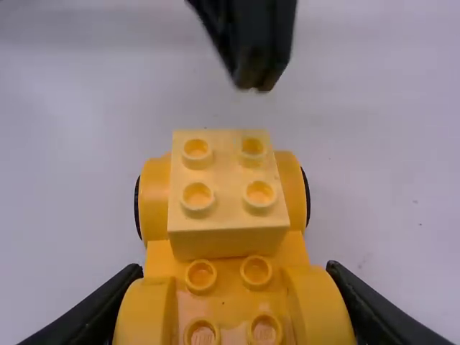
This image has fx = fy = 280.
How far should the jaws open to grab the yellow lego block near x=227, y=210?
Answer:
about 33 millimeters
